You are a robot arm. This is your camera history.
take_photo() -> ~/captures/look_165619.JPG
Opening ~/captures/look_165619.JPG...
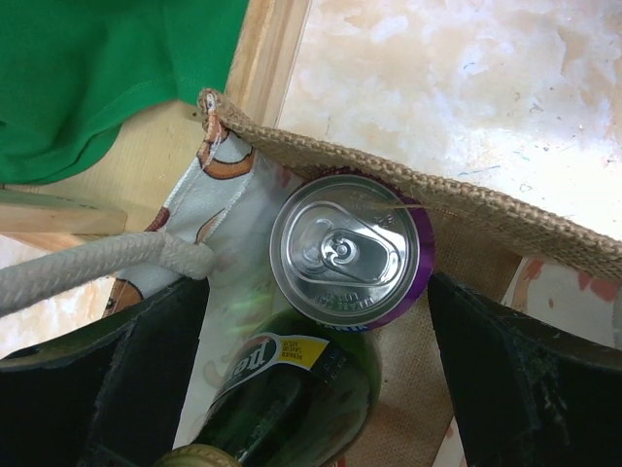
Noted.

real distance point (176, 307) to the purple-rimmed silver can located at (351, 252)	6 cm.
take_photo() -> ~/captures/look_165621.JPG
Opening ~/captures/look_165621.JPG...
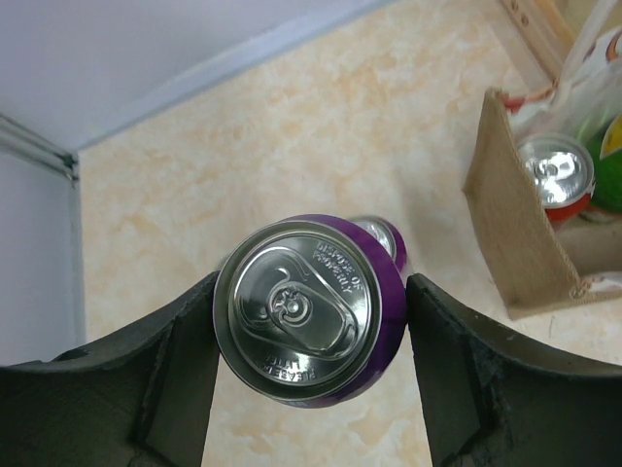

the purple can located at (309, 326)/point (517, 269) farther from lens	Point (517, 269).
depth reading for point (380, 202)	41 cm.
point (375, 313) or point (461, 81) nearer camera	Point (375, 313).
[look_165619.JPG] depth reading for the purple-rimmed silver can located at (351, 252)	13 cm.
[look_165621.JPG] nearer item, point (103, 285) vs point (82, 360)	Point (82, 360).
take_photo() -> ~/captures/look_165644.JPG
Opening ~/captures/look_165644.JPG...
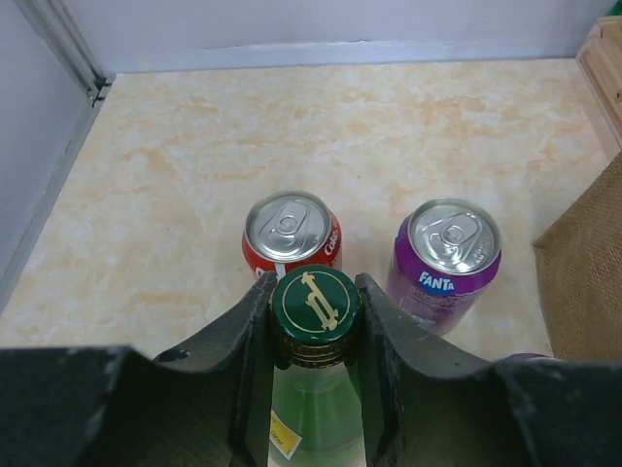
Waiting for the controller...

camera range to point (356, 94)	46 cm.
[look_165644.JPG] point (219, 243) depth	37 cm.
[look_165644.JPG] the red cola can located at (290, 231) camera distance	23 cm.
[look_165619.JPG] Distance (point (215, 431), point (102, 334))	5 cm.
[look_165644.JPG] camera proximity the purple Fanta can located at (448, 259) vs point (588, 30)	The purple Fanta can located at (448, 259).
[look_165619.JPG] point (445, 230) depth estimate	23 cm.
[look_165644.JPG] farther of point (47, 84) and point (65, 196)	Point (47, 84).
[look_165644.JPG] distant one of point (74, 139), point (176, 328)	Point (74, 139).
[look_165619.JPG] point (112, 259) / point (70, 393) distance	3 cm.
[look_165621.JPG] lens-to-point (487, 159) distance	28 cm.
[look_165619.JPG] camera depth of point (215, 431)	12 cm.
